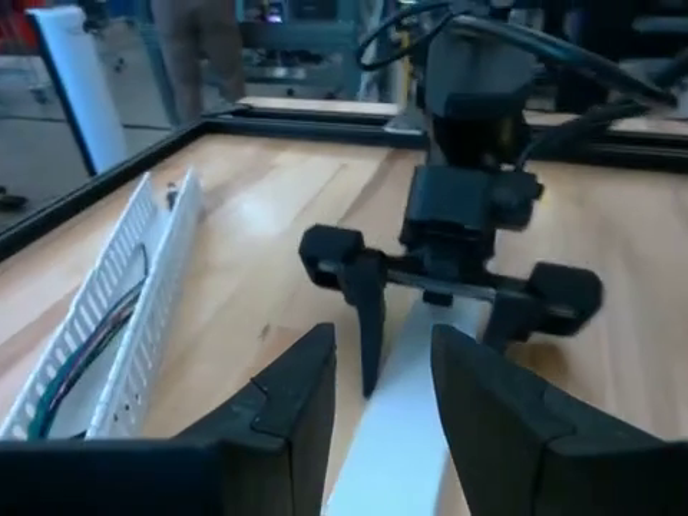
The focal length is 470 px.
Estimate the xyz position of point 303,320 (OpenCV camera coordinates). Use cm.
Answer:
(-3.1, 4.8, 35.5)

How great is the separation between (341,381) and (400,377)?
3.9 cm

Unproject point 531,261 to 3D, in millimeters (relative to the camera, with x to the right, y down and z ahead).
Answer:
(161, 3, 399)

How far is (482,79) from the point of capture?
26.2cm

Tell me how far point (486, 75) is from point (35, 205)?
2.853 m

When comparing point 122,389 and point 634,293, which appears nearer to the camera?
point 122,389

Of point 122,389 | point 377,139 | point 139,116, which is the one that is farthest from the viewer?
point 139,116

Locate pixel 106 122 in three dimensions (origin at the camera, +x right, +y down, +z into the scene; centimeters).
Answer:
(-84.8, -48.4, 164.8)

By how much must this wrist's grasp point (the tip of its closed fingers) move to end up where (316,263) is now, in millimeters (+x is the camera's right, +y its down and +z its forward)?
(-28, -17, 201)

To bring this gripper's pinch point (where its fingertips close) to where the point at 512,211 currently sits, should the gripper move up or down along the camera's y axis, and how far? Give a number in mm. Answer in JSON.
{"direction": "up", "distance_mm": 48}

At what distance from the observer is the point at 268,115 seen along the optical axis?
0.734 m

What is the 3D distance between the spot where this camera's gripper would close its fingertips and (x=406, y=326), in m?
0.239

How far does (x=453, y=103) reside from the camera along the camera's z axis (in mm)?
268

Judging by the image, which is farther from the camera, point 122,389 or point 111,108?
point 111,108

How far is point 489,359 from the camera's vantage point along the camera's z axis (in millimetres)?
85

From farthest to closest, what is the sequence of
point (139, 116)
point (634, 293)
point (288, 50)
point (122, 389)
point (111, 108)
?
point (139, 116) → point (288, 50) → point (111, 108) → point (634, 293) → point (122, 389)

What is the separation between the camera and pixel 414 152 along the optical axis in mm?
604

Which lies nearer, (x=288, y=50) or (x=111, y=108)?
(x=111, y=108)

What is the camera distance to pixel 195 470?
0.035m

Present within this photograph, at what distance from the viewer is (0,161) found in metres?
3.052

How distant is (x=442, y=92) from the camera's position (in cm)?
27.1

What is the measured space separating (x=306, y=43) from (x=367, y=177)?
2.240 metres

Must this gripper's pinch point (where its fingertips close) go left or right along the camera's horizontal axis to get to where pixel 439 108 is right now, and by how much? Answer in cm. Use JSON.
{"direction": "right", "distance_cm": 4.6}

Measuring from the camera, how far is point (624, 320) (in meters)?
0.337

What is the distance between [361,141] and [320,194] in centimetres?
15.2

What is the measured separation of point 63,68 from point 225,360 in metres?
1.591

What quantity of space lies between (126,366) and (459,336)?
242 mm
